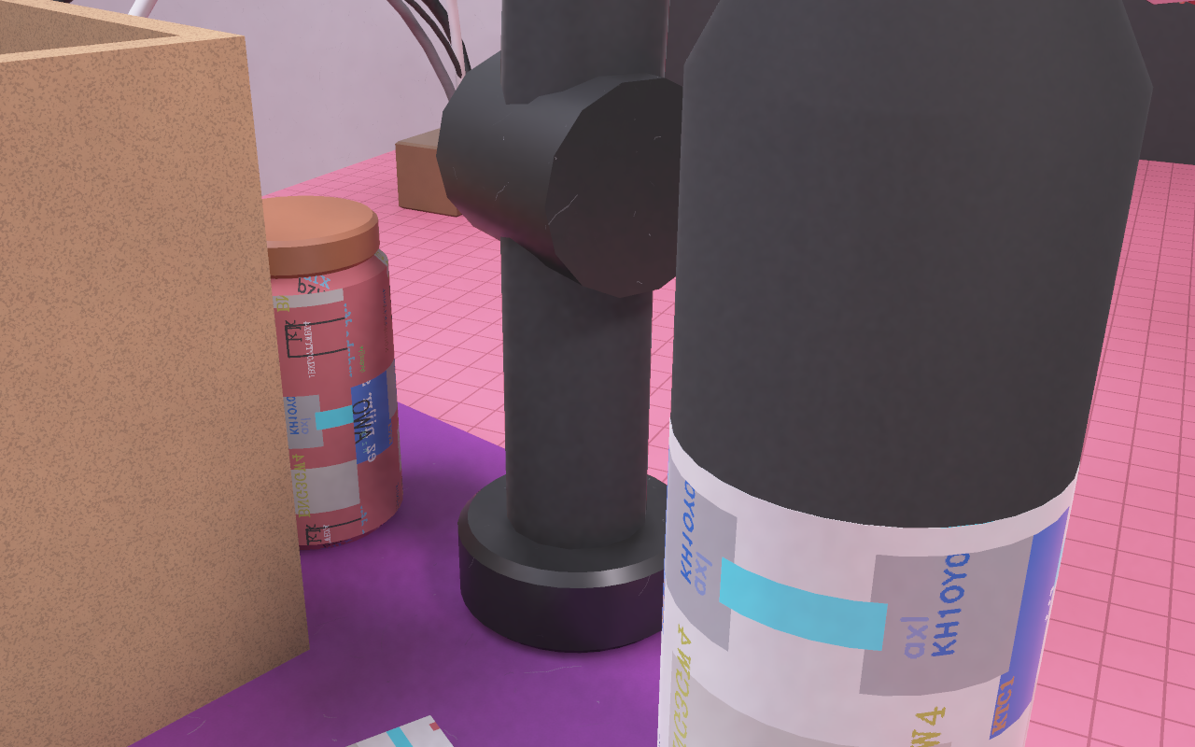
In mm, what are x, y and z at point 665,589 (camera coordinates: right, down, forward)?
(16, 51, 278)

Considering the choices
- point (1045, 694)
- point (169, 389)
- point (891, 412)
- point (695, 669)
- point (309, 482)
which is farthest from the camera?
point (309, 482)

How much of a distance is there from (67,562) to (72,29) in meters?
0.176

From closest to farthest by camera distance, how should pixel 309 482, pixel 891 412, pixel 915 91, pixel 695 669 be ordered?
1. pixel 915 91
2. pixel 891 412
3. pixel 695 669
4. pixel 309 482

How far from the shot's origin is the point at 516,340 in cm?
41.5

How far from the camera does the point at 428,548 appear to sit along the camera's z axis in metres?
0.501

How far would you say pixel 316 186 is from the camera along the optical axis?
41.20 inches

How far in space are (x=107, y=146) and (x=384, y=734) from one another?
0.675 ft

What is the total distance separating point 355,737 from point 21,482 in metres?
0.135

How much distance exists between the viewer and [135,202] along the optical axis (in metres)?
0.338

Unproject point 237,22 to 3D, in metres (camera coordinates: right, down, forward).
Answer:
(-0.948, -0.923, 3.114)

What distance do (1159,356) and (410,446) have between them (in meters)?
0.447

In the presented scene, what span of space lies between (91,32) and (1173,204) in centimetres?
91.6

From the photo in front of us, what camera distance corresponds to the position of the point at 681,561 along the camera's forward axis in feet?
0.853

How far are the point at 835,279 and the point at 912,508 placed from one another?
4.7 cm

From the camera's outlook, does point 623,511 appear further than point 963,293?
Yes

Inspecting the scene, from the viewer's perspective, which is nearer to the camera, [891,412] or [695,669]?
[891,412]

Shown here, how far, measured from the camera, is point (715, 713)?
26.0cm

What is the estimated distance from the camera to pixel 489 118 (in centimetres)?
39.0

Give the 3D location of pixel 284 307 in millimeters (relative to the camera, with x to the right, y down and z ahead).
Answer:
(-119, -25, 449)

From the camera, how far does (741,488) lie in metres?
0.234

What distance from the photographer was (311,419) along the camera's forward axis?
18.49 inches
